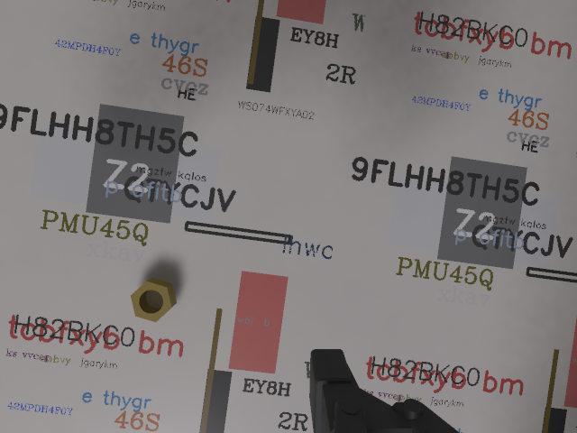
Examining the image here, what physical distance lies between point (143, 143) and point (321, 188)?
10.1 centimetres

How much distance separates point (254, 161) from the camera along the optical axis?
7.68 inches

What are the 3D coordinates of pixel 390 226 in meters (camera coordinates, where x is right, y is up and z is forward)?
(0.058, -0.006, 0.200)

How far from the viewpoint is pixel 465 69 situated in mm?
201

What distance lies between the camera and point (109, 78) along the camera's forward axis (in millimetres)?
191

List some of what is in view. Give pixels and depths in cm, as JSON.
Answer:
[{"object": "nut", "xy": [143, 305], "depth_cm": 18.8}]

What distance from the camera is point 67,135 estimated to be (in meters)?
0.19

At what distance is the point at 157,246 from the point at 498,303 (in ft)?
0.65

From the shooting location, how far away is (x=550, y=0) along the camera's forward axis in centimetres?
20.2

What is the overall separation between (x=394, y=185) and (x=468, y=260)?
0.201 feet

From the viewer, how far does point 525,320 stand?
20.4cm

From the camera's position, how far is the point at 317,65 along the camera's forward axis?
0.644ft

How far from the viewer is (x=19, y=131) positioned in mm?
189

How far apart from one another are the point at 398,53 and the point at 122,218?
0.18m

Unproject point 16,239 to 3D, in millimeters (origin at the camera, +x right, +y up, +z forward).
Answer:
(-147, -12, 189)
